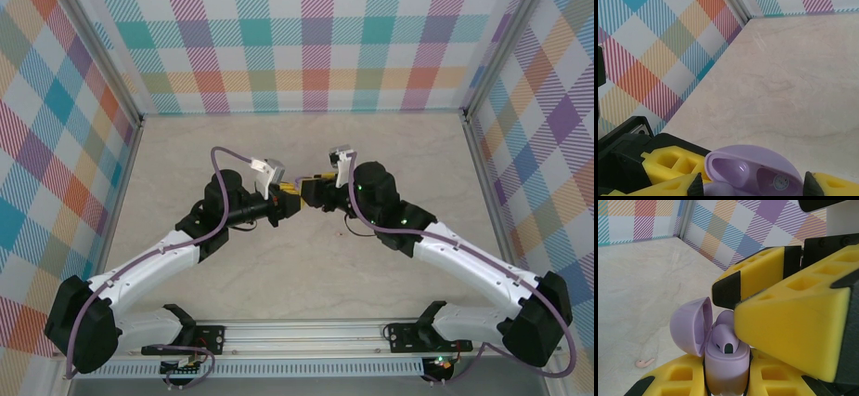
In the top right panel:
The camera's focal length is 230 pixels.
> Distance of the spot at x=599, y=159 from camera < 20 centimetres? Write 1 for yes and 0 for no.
1
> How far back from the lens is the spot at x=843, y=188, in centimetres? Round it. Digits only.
7
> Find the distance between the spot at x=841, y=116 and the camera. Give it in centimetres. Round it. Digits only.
39
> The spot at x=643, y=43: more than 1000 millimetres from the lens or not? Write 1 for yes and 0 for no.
0
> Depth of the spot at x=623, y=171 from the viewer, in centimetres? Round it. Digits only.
14
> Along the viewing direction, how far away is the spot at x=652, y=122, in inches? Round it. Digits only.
29
